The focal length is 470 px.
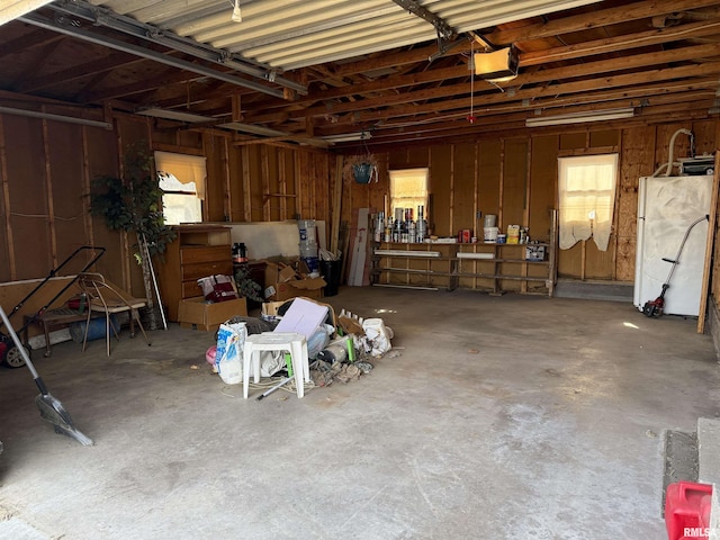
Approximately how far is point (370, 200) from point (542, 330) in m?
4.94

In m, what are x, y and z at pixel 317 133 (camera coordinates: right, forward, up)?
(-0.70, 7.80, 2.28)

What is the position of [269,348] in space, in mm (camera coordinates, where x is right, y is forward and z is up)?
(-673, 3469, -581)

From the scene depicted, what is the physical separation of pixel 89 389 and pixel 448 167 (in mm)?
6884

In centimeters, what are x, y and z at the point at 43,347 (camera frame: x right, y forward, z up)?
(-337, 497, -82)

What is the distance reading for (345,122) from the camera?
263 inches

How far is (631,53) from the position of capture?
15.3ft

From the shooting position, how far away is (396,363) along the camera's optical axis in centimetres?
429

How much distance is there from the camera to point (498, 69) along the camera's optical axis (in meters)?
3.72

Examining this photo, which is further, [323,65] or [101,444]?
[323,65]

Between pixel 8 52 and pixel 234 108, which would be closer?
pixel 8 52

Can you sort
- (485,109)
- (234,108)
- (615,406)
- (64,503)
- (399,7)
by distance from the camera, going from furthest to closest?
(485,109)
(234,108)
(615,406)
(399,7)
(64,503)

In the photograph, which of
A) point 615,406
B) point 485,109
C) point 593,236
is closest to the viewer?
point 615,406

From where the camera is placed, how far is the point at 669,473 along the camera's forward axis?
7.67 feet

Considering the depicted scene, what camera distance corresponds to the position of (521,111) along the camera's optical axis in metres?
6.70

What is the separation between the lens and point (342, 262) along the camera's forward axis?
31.3 ft

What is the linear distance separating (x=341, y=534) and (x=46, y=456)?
1.85 m

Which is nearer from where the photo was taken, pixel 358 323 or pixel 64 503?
pixel 64 503

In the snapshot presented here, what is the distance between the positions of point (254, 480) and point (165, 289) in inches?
170

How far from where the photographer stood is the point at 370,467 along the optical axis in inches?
99.1

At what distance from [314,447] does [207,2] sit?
2.54m

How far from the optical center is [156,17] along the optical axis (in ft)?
8.75

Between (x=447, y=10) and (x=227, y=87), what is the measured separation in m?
3.04
